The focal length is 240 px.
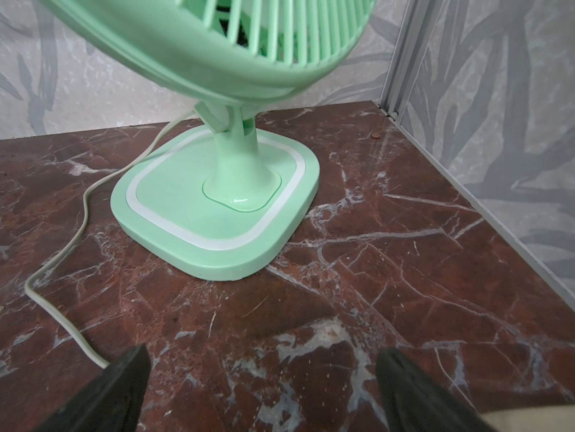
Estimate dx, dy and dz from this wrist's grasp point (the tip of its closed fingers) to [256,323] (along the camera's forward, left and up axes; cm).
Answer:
(8.1, 1.3, -2.2)

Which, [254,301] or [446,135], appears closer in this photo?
[254,301]

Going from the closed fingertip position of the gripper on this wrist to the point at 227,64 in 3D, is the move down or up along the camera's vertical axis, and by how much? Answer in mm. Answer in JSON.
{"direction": "up", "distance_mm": 101}

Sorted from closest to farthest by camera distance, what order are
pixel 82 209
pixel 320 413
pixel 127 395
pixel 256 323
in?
pixel 127 395
pixel 320 413
pixel 256 323
pixel 82 209

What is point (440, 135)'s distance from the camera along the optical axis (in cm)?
38.7

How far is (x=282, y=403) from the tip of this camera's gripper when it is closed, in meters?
0.075

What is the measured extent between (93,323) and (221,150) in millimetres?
159

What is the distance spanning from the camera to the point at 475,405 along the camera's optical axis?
0.154 m

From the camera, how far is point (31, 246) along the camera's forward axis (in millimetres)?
207

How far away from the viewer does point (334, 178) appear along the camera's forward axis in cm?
28.6

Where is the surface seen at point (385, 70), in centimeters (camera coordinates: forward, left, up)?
(43.5, -16.3, 23.0)

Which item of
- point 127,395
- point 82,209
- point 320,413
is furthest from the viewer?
point 82,209

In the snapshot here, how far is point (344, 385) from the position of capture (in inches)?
6.12

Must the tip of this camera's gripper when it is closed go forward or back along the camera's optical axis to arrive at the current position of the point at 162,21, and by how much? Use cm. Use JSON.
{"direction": "back", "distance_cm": 2.7}

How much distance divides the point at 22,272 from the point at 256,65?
265mm

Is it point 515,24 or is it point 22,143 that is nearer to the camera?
point 515,24

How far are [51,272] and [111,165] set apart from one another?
0.488 feet

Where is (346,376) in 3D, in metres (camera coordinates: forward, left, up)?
(0.159, -0.037, -0.095)

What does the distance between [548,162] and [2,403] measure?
480 millimetres

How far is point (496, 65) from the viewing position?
304 mm

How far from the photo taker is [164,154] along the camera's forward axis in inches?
10.71

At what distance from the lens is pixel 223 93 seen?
0.101 meters

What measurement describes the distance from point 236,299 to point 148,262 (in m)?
0.088

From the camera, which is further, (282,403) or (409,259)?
(409,259)

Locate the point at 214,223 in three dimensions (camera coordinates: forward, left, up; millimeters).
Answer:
(207, 66, -6)

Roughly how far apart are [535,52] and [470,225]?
0.576ft

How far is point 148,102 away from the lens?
376 millimetres
